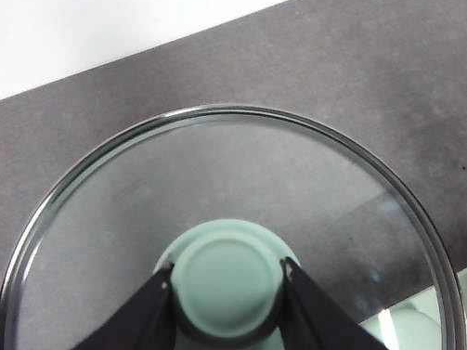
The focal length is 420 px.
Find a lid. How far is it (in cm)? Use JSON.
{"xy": [300, 187], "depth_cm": 42.5}
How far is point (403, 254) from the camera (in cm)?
39.6
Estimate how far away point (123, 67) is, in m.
0.503
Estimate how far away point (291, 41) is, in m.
0.521
